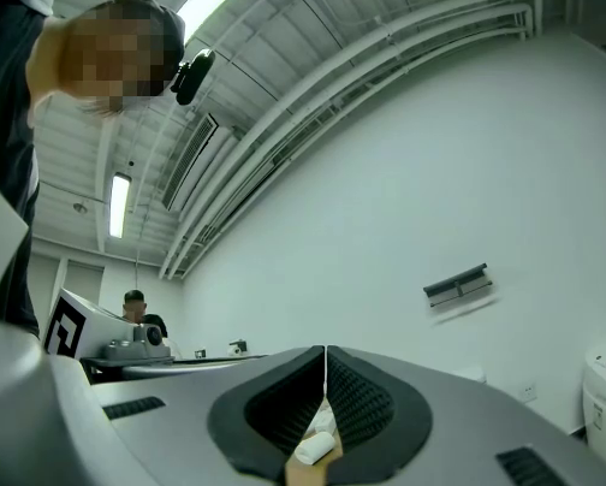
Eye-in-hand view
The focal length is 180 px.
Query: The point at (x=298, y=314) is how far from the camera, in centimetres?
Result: 120.8cm
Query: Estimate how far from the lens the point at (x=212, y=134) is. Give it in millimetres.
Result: 1400mm
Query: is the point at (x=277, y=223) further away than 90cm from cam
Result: yes
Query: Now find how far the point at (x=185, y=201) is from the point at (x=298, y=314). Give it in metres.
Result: 1.906m
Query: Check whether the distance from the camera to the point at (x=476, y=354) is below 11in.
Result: no
